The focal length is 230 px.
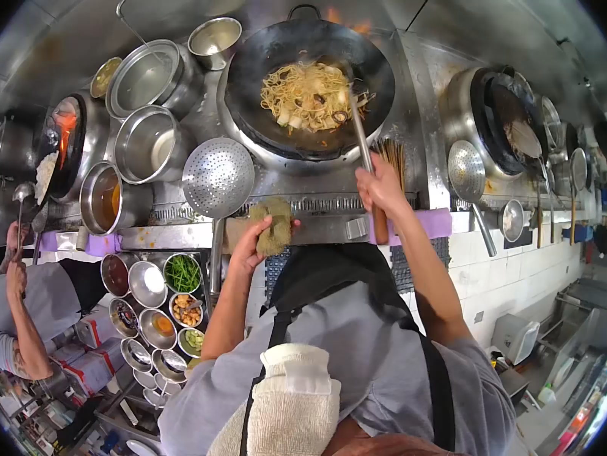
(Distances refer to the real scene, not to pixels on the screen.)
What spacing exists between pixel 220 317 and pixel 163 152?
60.1 cm

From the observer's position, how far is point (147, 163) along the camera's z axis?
0.641 metres

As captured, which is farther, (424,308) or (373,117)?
(373,117)

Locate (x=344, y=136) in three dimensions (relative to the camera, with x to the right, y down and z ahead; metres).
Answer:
(0.104, -0.230, 0.553)

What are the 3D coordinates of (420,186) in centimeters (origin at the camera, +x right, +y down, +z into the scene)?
(40.1, -14.1, 71.7)

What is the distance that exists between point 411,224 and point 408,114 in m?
0.554

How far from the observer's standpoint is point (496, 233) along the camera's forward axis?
140.8 cm

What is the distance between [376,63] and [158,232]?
0.832 meters

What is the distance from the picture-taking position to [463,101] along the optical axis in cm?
63.2

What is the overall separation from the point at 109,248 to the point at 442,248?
1.822 meters

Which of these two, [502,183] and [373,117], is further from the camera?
[502,183]

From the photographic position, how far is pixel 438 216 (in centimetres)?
67.2

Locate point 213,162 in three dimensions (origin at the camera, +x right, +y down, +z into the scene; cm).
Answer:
(-28.0, -20.5, 67.0)

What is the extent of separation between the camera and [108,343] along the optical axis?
1250 mm

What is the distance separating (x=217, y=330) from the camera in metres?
0.418

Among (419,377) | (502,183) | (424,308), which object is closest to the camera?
(419,377)

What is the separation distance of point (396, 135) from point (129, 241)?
0.980 meters

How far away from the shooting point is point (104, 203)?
59.0 cm

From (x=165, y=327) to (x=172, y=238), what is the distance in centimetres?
30.6

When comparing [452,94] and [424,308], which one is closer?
[424,308]

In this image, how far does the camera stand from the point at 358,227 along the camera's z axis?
0.629 metres

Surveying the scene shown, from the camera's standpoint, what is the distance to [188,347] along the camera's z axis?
0.663m

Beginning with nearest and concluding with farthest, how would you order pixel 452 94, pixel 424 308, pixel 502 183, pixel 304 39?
pixel 424 308
pixel 304 39
pixel 452 94
pixel 502 183
